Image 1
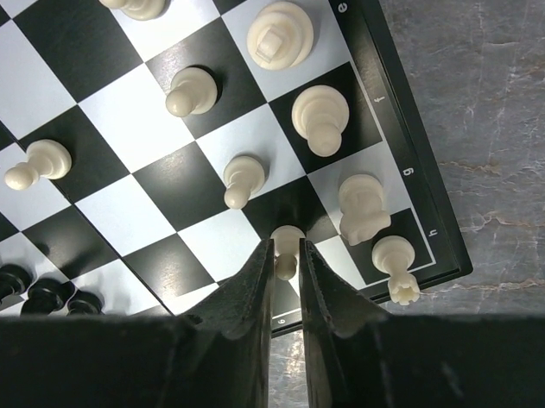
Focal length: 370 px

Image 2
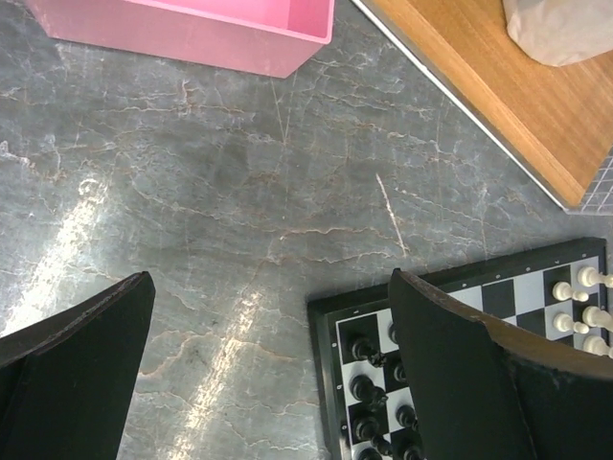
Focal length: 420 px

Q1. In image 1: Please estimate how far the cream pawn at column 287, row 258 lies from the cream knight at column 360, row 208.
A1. Roughly 1.3 inches.

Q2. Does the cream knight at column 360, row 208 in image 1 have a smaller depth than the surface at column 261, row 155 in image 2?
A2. Yes.

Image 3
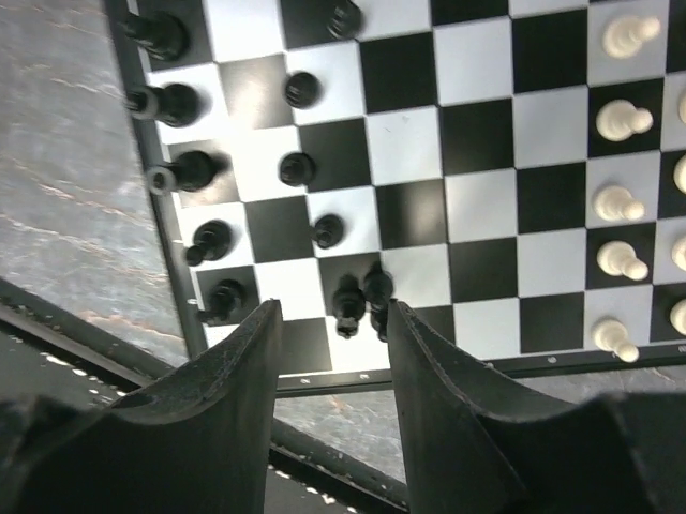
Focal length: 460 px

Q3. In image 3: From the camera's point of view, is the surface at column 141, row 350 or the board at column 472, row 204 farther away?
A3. The surface at column 141, row 350.

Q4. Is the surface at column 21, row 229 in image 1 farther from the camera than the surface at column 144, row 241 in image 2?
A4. No.

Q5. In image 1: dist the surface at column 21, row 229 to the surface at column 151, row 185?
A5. Roughly 2.7 inches.

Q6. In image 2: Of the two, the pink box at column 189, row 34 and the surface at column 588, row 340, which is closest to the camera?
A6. The pink box at column 189, row 34.

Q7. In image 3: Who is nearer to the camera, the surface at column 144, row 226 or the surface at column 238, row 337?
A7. The surface at column 238, row 337.

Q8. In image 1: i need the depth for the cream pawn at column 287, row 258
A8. Roughly 5.6 inches.

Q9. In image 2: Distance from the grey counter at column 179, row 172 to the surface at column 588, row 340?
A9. Roughly 14.9 inches.

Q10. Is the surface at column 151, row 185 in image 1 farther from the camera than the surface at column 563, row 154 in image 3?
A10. No.

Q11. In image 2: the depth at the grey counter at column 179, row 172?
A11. Roughly 10.3 inches.

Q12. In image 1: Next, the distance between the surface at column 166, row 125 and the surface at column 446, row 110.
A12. Roughly 4.3 inches.

